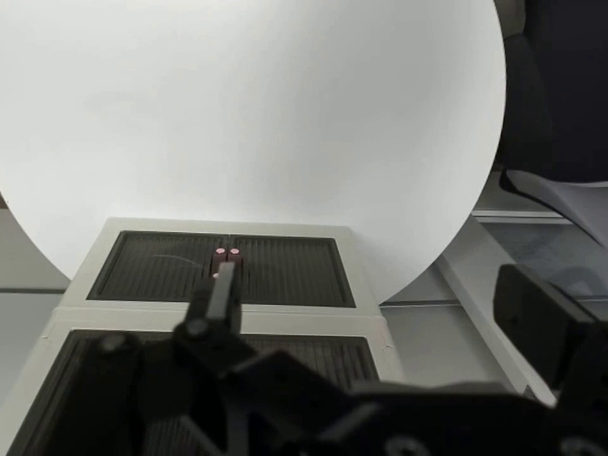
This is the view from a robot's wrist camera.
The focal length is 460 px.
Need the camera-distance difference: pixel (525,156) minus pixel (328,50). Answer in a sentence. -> Pixel (525,156) is farther by 36.3 cm.
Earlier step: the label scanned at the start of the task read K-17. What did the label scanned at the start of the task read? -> The label read K-17.
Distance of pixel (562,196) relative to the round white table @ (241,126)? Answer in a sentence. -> I get 73.2 cm.
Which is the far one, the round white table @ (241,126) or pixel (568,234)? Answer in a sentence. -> Pixel (568,234), it's more distant.
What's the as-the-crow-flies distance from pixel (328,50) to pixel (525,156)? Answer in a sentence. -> I'd say 61.2 cm.
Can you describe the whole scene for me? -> A large, smooth white surface with a rounded edge fills much of the upper view. Below it are pale-framed panels with dark ribbed insets, and a small dark object with pinkish-red ends sits on one of them. Blurry black gripper parts cover the bottom of the view, and there is dark material at the upper right.
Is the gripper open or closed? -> I can't tell from this view.
